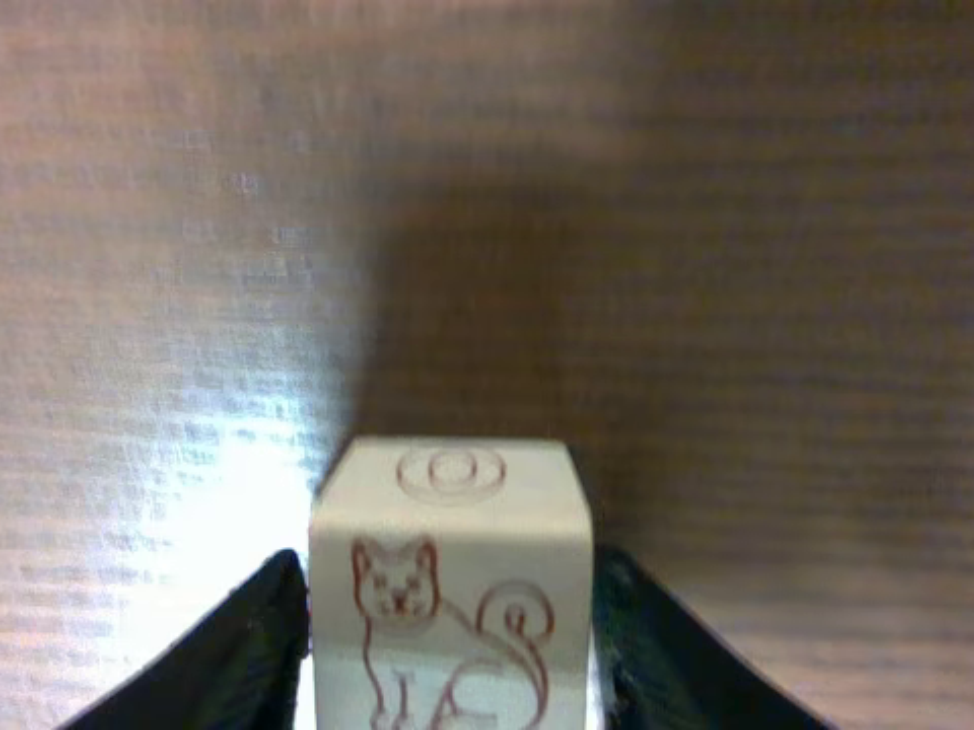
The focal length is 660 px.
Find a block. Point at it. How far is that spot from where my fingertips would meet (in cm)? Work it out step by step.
Where the fingertips would meet: pixel (435, 604), depth ≈ 9.5 cm
Block: pixel (449, 568), depth ≈ 6.9 cm
Forward = object depth - fingertip depth = 6.9 - 9.5 = -2.6 cm
Right of the fingertips ≈ 0.2 cm
Down from the fingertips ≈ -1.3 cm
Straight-line distance = √(forward² + right² + down²) = √((-2.6)² + 0.2² + (-1.3)²) = 2.9 cm
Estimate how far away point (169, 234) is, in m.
0.095
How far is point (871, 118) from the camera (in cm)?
8.7
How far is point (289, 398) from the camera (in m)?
0.098
